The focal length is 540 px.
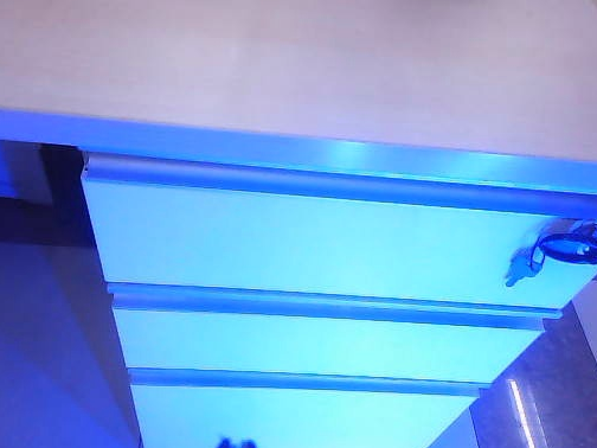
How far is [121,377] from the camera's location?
97.1cm

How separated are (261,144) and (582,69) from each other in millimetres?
272

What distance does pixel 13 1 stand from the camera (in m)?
0.376

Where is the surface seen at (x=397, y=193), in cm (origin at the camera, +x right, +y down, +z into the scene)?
(7.0, -2.1, 38.4)

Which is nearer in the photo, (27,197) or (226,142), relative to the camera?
(226,142)

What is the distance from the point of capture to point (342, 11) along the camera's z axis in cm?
43.3

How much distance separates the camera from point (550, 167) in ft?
1.167

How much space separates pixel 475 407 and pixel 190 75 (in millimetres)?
929

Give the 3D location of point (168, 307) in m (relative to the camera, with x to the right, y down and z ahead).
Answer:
(-0.119, 0.077, 0.491)

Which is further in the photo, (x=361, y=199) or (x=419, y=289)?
(x=419, y=289)

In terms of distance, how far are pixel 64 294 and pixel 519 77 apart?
0.934m

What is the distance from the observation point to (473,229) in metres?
0.409

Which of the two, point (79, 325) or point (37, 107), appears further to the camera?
point (79, 325)

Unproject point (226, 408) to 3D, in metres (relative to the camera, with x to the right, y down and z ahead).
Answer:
(-0.090, 0.232, 0.675)

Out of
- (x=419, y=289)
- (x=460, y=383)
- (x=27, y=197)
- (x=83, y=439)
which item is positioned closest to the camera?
(x=419, y=289)

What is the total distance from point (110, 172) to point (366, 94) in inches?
7.07

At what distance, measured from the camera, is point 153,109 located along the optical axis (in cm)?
32.7

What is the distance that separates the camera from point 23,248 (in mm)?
1106

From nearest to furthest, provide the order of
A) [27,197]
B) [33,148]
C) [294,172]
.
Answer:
[294,172]
[33,148]
[27,197]

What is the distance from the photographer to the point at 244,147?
0.335m

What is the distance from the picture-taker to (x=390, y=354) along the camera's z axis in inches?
22.61

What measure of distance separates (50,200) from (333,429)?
75.5 centimetres

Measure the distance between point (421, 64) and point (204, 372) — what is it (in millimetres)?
405
